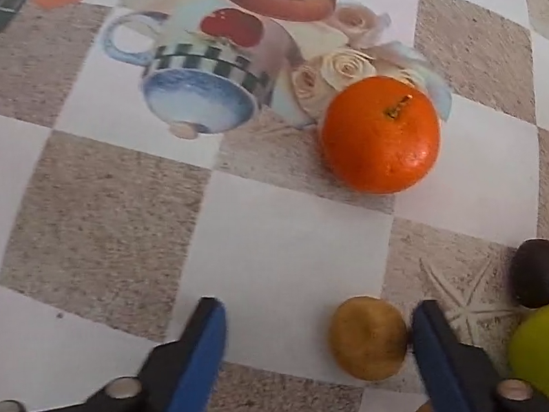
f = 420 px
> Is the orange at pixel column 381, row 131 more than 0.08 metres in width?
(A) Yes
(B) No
B
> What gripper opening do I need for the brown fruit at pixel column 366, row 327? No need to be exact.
0.02 metres
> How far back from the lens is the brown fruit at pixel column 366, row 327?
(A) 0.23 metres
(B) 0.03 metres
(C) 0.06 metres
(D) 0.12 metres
D
